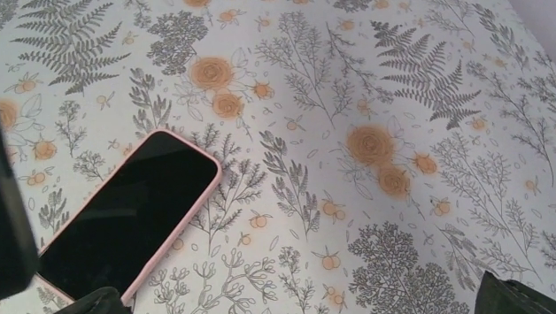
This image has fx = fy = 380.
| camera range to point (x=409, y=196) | 34 centimetres. |
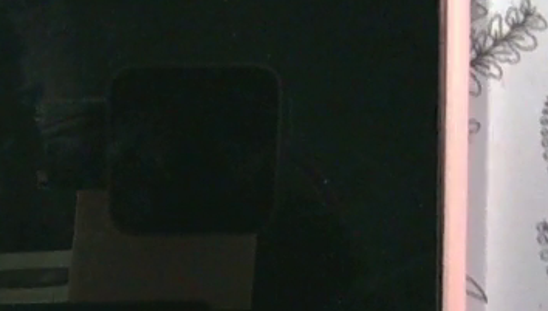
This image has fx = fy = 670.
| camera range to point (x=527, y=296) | 11 centimetres. |
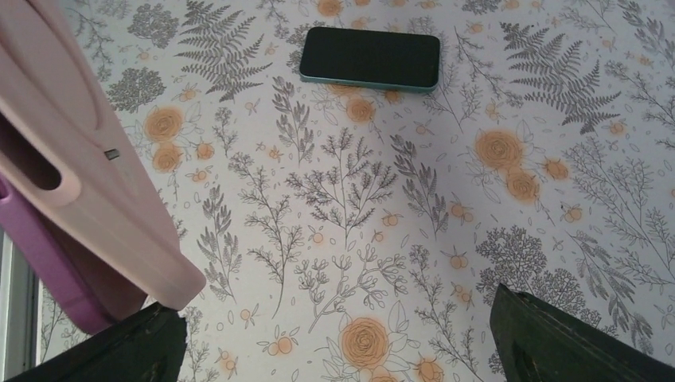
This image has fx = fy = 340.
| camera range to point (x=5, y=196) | 7 centimetres. |
